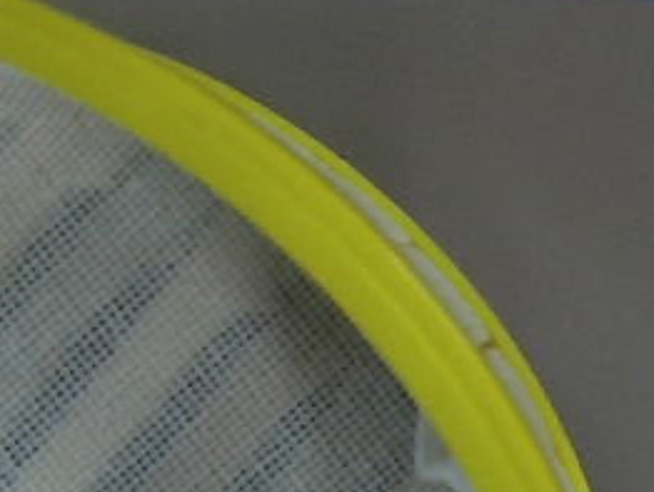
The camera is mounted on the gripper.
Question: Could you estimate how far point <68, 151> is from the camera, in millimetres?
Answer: 165

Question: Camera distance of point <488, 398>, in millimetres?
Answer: 121

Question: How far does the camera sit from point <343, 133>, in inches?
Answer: 8.2

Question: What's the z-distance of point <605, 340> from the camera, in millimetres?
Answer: 199

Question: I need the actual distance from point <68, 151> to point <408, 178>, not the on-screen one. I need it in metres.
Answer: 0.063

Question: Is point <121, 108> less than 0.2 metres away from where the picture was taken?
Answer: Yes

